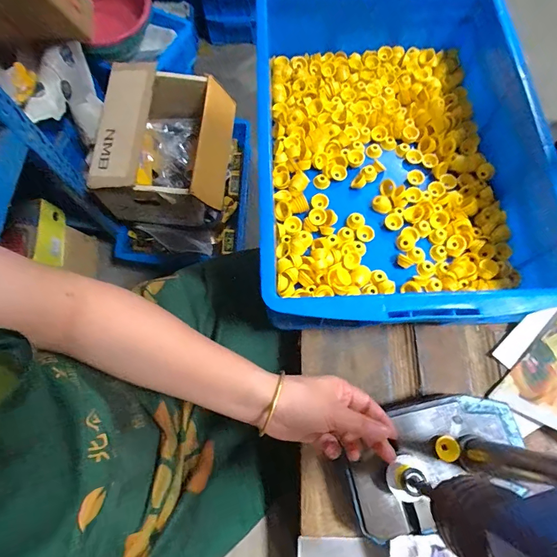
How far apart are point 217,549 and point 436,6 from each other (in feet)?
2.683

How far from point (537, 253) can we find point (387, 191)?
0.202m

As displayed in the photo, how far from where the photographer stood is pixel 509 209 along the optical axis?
494 millimetres

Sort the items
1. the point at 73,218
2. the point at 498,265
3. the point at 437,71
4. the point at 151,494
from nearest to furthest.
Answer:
the point at 151,494
the point at 498,265
the point at 437,71
the point at 73,218

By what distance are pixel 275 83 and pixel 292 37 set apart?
0.243 feet

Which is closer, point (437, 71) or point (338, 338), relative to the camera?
point (338, 338)

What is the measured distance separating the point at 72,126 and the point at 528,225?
3.031 ft

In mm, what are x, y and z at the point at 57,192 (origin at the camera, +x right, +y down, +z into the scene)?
(-511, -198, 844)

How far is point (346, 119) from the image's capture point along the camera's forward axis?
560mm

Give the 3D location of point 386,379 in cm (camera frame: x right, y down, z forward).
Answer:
(13.9, 13.0, 46.7)

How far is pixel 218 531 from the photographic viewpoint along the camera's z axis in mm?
449

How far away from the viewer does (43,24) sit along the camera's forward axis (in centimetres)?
76.9

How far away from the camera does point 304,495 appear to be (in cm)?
42.8

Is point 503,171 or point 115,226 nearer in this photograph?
point 503,171

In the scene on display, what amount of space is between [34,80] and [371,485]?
0.939 metres

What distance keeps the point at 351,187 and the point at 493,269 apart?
222 millimetres

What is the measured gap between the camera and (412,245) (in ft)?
1.648

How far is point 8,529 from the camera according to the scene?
208 millimetres

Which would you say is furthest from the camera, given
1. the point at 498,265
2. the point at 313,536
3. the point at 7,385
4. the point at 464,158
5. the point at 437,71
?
the point at 437,71

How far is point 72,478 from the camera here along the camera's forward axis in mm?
268

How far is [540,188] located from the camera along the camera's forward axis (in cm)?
44.1

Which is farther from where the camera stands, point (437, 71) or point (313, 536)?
point (437, 71)

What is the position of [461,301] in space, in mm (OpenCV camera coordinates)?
(191, 24, 379)
